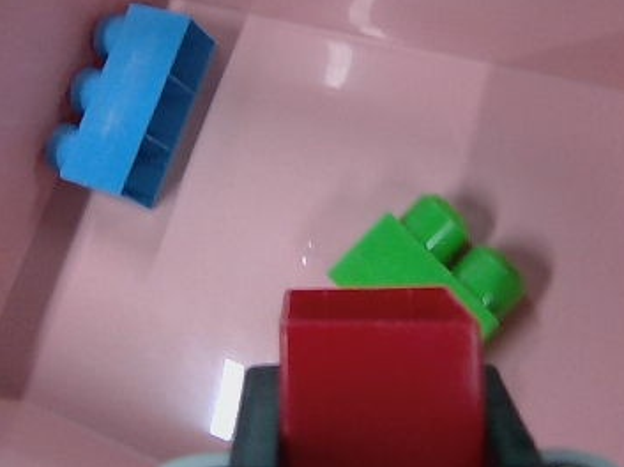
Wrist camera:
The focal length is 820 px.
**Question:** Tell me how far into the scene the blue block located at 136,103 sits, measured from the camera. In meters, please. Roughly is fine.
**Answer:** 0.40

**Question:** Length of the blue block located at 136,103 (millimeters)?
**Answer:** 95

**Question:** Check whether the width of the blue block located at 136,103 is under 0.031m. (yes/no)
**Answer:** no

